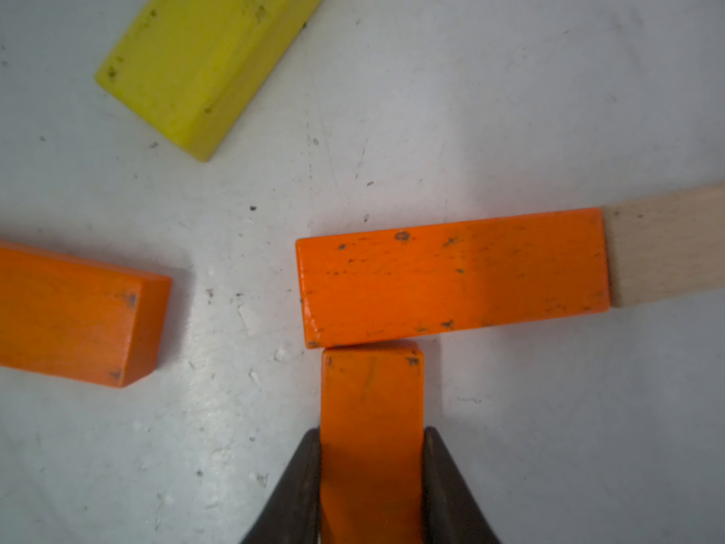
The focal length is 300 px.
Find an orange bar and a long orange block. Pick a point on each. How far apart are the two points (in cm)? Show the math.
Orange bar: pixel (45, 312), depth ≈ 7.8 cm
Long orange block: pixel (372, 376), depth ≈ 8.4 cm
Gap across the image ≈ 8.5 cm
Depth gap = 8.4 - 7.8 = 0.6 cm
Distance = √(gap across the image² + depth gap²) = √(8.5² + 0.6²) = 8.5 cm
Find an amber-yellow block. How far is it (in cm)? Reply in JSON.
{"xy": [194, 57], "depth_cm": 8.0}
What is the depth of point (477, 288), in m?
0.09
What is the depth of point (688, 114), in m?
0.10
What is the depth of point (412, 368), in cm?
8.4
